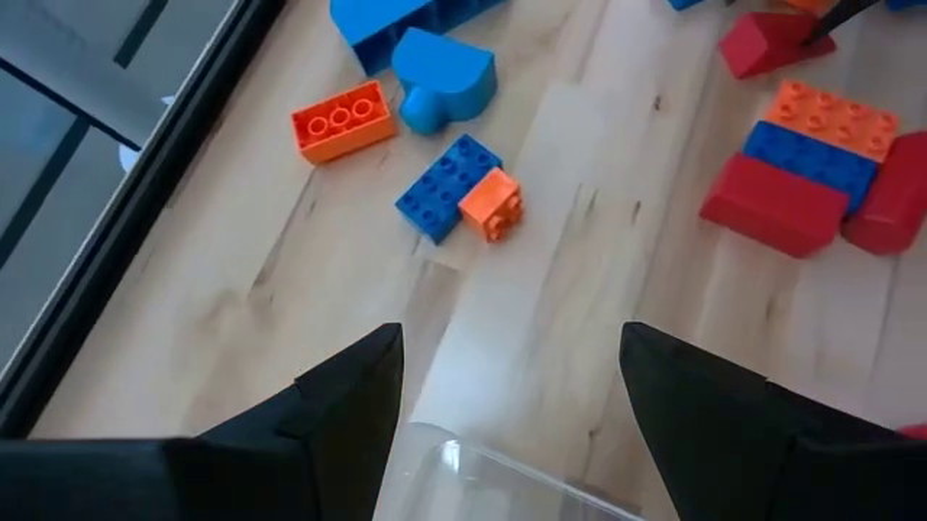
Query: After the wrist spins the camera half a turn around its viewing axis, where would the red block at [779, 209] be relative to the smooth-faced orange block at [349, 122]: right or left?
Result: Left.
Query: To slide the smooth-faced orange block at [349, 122] horizontally in the image until it touches the red block at [779, 209], which way does the smooth-faced orange block at [349, 122] move, left or right?
Result: Right.
